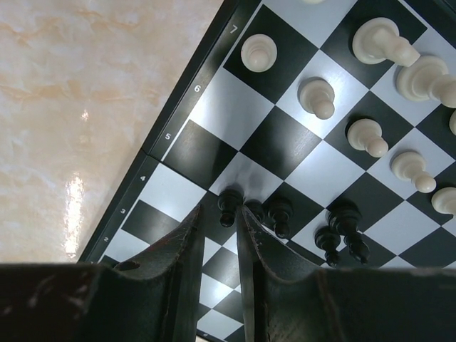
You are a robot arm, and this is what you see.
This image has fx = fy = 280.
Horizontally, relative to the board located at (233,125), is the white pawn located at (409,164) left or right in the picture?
Right

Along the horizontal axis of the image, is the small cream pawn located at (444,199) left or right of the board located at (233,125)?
Right

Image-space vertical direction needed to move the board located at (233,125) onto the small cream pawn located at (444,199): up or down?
Down

